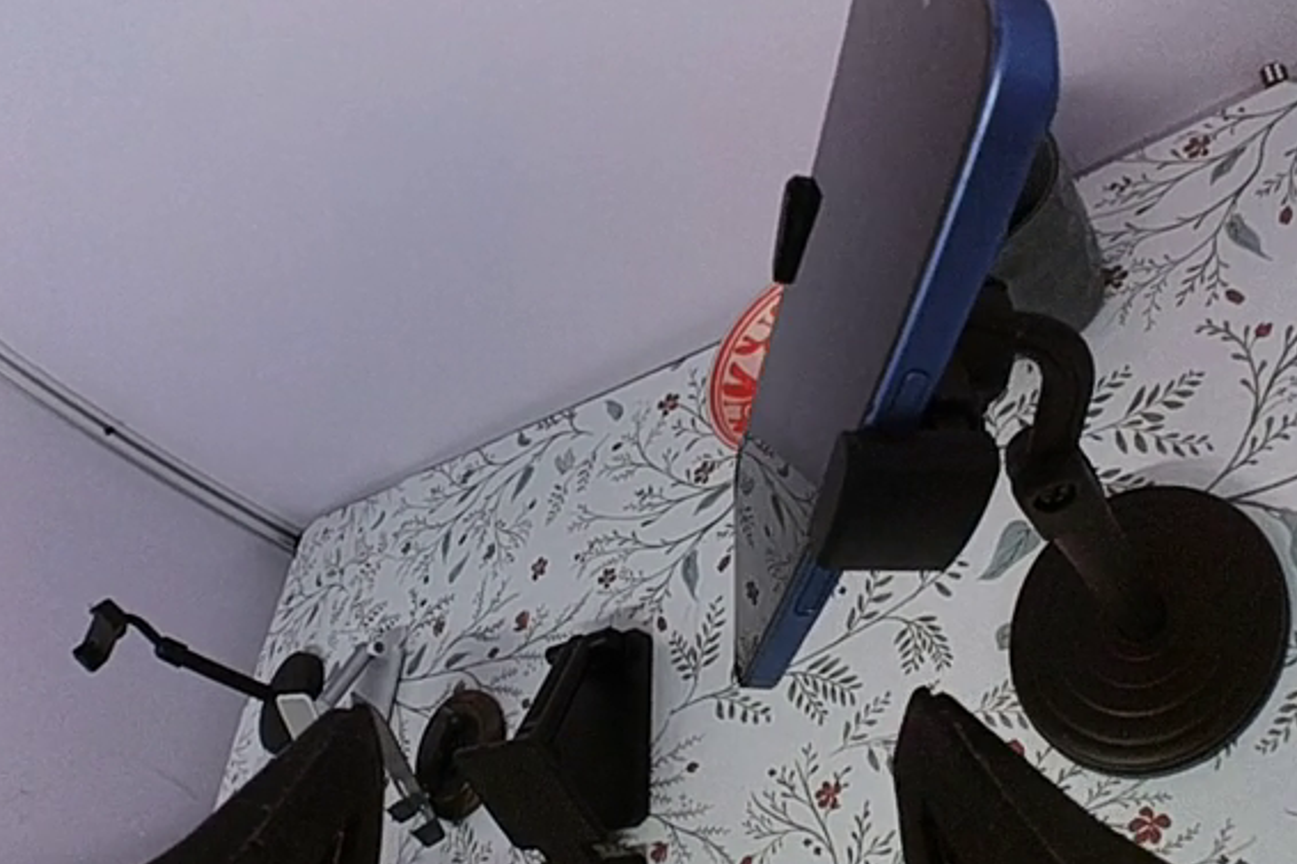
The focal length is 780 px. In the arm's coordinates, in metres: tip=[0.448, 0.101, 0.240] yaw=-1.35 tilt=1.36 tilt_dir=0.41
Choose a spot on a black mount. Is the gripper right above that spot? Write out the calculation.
Black mount: at (1151, 626)
Where the gripper would land: (1078, 849)
Error right in the image ≈ 0.053 m
Error up in the image ≈ 0.062 m
Image right, in the arm's axes = (cos(yaw), sin(yaw)) = (cos(-1.35), sin(-1.35)) = (0.219, -0.976)
Image up, in the arm's axes = (-sin(yaw), cos(yaw)) = (0.976, 0.219)
Move = error right × image right + error up × image up = 0.053 × (0.219, -0.976) + 0.062 × (0.976, 0.219) = (0.072, -0.038) m
New position = tip + move = (0.448, 0.101) + (0.072, -0.038) = (0.520, 0.063) m
Distance to move = √(0.072² + (-0.038)²) = 0.081 m
Lined up (within 0.02 m)? 0.081 ≥ 0.02, so no
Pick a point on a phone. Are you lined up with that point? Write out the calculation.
Phone: at (940, 101)
Where the gripper would land: (1078, 849)
Error right in the image ≈ 0.072 m (as if seen from straight overhead; perspective puts the point's pixel left of the landing spot)
Error up in the image ≈ 0.042 m
Image right, in the arm's axes = (cos(yaw), sin(yaw)) = (cos(-1.35), sin(-1.35)) = (0.219, -0.976)
Image up, in the arm's axes = (-sin(yaw), cos(yaw)) = (0.976, 0.219)
Move = error right × image right + error up × image up = 0.072 × (0.219, -0.976) + 0.042 × (0.976, 0.219) = (0.057, -0.061) m
New position = tip + move = (0.448, 0.101) + (0.057, -0.061) = (0.505, 0.040) m
Distance to move = √(0.057² + (-0.061)²) = 0.083 m
Lined up (within 0.02 m)? 0.083 ≥ 0.02, so no
